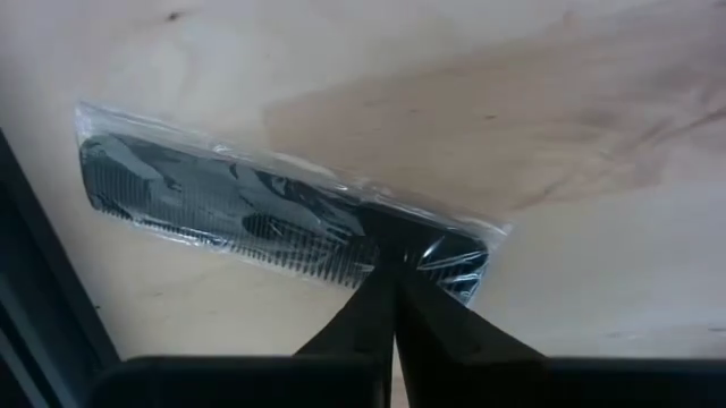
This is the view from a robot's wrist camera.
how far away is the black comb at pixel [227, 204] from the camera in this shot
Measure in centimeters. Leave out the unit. 9.9
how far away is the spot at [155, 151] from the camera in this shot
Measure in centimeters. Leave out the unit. 9.7
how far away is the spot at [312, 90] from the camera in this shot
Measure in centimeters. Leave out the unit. 8.7
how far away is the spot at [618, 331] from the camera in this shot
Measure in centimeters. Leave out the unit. 9.8
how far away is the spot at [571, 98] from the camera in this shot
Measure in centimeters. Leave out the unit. 7.9
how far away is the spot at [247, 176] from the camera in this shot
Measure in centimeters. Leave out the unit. 9.5
